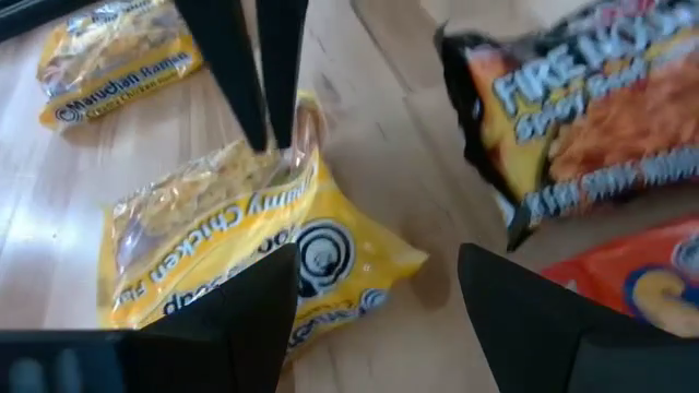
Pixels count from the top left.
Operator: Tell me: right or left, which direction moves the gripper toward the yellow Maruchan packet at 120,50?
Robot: Left
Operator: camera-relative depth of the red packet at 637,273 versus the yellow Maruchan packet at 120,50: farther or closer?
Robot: Closer
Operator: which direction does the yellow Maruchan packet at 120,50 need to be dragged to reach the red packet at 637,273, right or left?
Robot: Right
